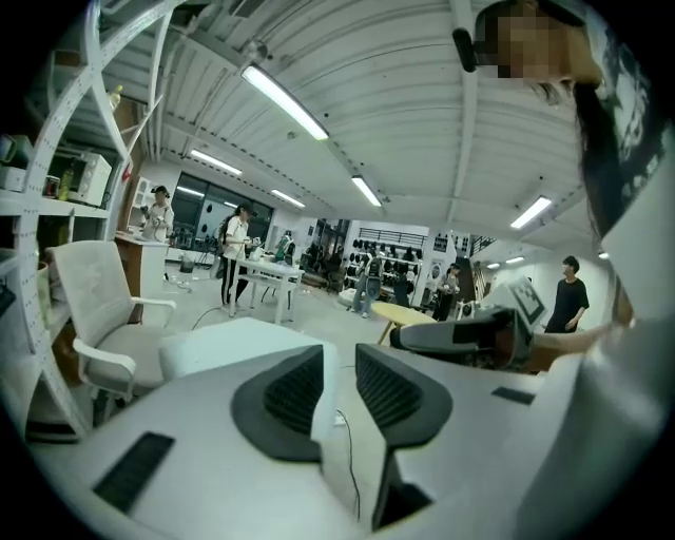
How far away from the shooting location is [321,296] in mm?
4130

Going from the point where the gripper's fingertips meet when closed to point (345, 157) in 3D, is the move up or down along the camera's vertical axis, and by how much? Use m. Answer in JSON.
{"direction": "up", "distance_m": 2.059}

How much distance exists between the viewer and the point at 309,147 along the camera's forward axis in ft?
7.969

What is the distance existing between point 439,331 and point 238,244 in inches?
87.90

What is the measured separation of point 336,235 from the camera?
17.100ft

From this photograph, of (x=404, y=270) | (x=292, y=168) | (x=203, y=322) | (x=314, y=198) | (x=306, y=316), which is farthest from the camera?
(x=314, y=198)

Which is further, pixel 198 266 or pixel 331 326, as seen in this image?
pixel 198 266

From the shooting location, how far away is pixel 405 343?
0.138 meters

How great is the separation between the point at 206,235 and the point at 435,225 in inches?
263.53

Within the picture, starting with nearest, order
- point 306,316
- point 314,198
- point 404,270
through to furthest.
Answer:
1. point 306,316
2. point 404,270
3. point 314,198

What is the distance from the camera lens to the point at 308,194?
460.4 centimetres

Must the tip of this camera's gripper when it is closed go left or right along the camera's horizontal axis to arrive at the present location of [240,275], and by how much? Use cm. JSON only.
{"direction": "left", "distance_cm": 128.2}

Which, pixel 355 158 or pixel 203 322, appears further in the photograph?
pixel 355 158

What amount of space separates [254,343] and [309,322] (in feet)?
6.355

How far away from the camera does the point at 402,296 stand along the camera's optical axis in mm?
2344

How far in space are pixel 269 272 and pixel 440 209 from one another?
4.065 meters

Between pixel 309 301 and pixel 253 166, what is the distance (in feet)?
11.100

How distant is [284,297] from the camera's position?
5.783ft

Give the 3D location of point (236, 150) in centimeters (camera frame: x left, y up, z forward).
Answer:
(213.8, 250.1, 255.8)

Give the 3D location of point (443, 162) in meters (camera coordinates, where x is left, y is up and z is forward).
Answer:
(-1.657, 1.657, 1.949)

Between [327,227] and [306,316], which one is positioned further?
[327,227]

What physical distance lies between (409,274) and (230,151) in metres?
5.116

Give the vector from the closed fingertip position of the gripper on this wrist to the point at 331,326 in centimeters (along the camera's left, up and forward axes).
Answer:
(10.8, -88.8, 235.9)

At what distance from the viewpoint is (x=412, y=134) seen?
5.371 feet

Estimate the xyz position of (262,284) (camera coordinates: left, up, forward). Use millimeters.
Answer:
(948, -201, 1869)

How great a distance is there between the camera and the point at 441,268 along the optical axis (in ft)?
18.576

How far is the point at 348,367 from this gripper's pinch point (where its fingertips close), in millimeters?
1770
